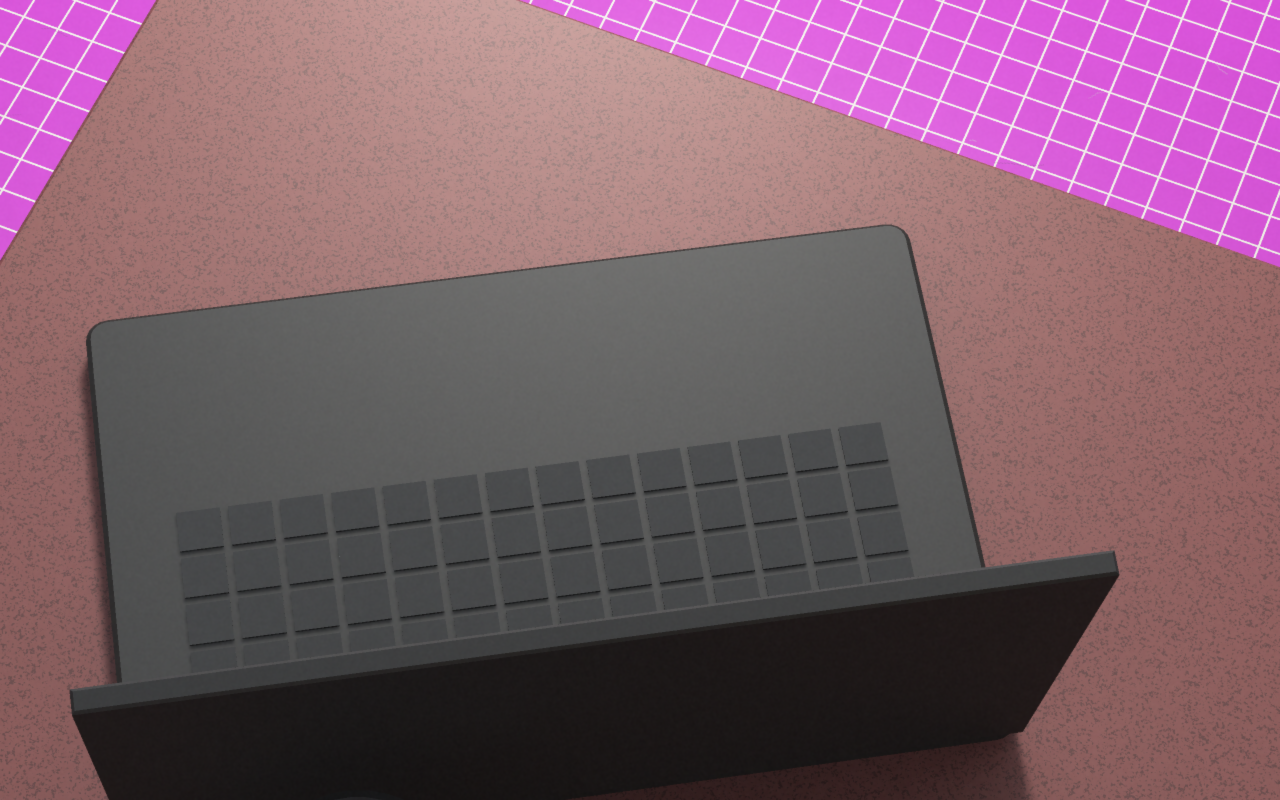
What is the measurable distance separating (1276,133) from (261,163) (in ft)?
3.269

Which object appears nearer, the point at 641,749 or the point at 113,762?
the point at 113,762

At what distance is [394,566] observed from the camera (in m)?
1.249

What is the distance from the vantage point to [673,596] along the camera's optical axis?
1245 millimetres

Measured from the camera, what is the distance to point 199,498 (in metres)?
1.262

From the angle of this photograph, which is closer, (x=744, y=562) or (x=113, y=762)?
(x=113, y=762)

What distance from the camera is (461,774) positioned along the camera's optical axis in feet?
3.799

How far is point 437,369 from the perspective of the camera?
129.1 centimetres

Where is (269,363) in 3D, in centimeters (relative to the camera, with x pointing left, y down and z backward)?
(13.9, -1.4, -129.1)

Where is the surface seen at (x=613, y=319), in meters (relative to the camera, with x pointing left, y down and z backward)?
(0.010, -0.031, -1.303)

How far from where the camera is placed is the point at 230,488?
4.148ft

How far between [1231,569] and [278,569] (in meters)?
0.351

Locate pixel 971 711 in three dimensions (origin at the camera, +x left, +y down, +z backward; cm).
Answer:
(-11.4, 10.7, -118.4)

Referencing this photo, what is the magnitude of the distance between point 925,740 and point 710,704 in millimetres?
126

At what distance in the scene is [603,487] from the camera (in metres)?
1.266

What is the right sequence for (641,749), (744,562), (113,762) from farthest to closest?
(744,562) → (641,749) → (113,762)

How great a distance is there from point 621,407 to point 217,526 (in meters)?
0.157

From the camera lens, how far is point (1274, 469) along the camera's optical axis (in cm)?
129.1

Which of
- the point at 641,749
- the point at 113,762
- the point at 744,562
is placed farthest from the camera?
the point at 744,562

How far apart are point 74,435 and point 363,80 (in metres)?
0.192

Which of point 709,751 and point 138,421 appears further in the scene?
point 138,421

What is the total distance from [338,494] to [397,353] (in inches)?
2.51

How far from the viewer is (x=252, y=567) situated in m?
1.247
